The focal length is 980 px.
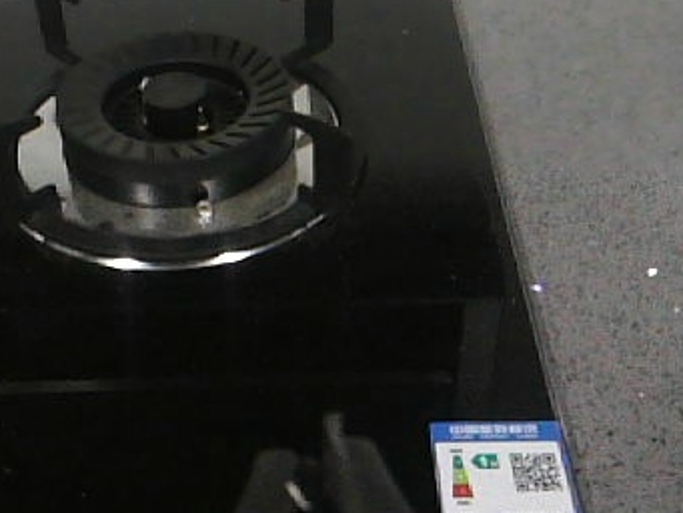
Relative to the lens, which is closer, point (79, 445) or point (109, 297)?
point (79, 445)

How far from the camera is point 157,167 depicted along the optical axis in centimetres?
41.6

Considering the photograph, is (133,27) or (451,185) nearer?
(451,185)

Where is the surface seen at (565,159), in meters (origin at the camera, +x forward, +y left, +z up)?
(0.479, -0.107, 0.047)

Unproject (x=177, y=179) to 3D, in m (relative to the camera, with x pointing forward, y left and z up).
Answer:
(0.419, 0.070, 0.033)

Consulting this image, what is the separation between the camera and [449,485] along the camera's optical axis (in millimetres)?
336

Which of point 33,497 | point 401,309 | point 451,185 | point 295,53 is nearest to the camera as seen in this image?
point 33,497

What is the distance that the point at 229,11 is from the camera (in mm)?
574

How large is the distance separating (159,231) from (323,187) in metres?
0.07

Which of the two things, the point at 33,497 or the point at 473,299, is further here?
the point at 473,299

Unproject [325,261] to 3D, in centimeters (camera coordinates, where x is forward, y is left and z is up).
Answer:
(41.6, 0.7, -0.2)

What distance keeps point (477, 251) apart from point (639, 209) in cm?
8.5

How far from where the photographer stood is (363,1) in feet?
1.91

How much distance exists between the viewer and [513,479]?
33.8cm

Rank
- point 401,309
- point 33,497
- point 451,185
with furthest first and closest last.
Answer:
point 451,185, point 401,309, point 33,497

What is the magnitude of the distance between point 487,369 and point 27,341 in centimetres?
17.8

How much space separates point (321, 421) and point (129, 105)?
188mm

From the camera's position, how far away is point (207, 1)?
1.916 ft

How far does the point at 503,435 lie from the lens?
13.83 inches

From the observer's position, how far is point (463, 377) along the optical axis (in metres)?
0.37

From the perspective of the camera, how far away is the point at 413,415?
358 mm

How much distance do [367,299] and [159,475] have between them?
0.368ft

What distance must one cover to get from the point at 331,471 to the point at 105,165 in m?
0.34
